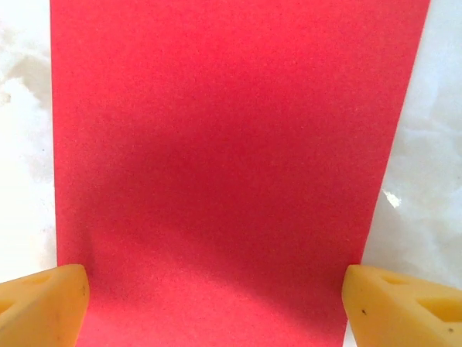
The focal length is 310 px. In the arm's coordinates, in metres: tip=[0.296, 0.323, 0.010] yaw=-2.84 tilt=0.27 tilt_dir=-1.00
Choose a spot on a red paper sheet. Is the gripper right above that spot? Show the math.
Red paper sheet: pixel (227, 106)
Where the gripper would land: (217, 275)
Gap right in the picture ≈ 0.003 m
Gap up in the picture ≈ 0.053 m
Picture right, in the arm's axes = (cos(yaw), sin(yaw)) = (cos(-2.84), sin(-2.84)) = (-0.955, -0.297)
Picture up, in the arm's axes = (-sin(yaw), cos(yaw)) = (0.297, -0.955)
Move = gap right × picture right + gap up × picture up = 0.003 × (-0.955, -0.297) + 0.053 × (0.297, -0.955) = (0.013, -0.052) m
Goal = tip + move = (0.296, 0.323) + (0.013, -0.052) = (0.309, 0.271) m
Distance to move = √(0.013² + (-0.052)²) = 0.054 m
Lined up (within 0.02 m)? 0.054 ≥ 0.02, so no
